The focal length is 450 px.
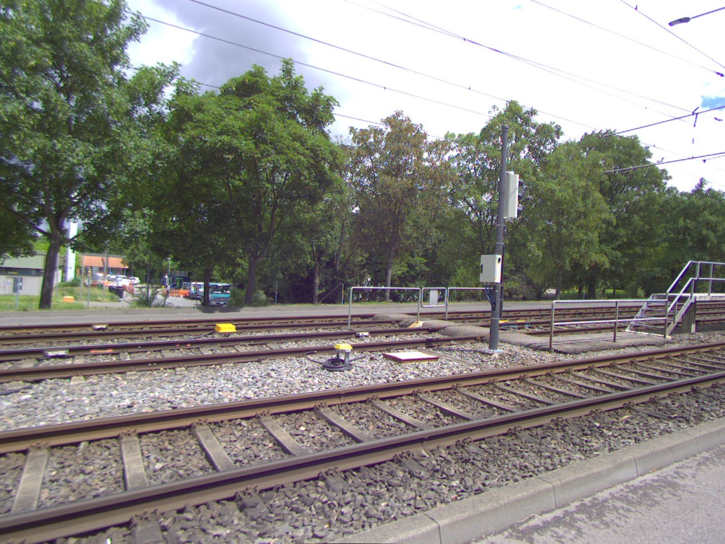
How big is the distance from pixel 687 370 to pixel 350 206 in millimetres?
14858

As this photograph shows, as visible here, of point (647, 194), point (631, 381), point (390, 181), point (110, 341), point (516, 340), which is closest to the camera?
point (631, 381)

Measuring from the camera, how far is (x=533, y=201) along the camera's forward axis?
25479mm

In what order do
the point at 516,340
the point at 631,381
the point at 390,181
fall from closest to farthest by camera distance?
the point at 631,381 → the point at 516,340 → the point at 390,181

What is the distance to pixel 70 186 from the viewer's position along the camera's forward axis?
1502 cm

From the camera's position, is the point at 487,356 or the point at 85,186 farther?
the point at 85,186

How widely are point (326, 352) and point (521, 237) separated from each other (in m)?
20.4

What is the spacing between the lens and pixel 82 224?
15.6m

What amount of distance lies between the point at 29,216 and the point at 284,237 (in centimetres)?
943

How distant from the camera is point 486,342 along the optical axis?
9.28 meters

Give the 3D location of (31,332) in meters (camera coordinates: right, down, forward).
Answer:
(-6.97, 1.22, 9.22)

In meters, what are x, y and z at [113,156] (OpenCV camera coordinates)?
(-7.57, -3.35, 13.36)

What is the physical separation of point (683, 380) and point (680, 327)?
805 cm

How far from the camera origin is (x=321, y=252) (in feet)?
109

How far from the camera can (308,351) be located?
7.77 meters

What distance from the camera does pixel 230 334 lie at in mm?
8533

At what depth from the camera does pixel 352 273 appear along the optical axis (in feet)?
146

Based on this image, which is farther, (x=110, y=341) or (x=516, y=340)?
(x=516, y=340)

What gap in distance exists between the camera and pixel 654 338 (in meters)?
10.6

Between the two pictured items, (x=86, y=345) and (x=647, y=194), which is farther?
(x=647, y=194)

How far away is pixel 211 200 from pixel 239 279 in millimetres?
56541

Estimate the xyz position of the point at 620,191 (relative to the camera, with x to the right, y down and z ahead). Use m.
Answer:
(24.22, -7.28, 42.58)

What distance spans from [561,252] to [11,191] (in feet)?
90.8
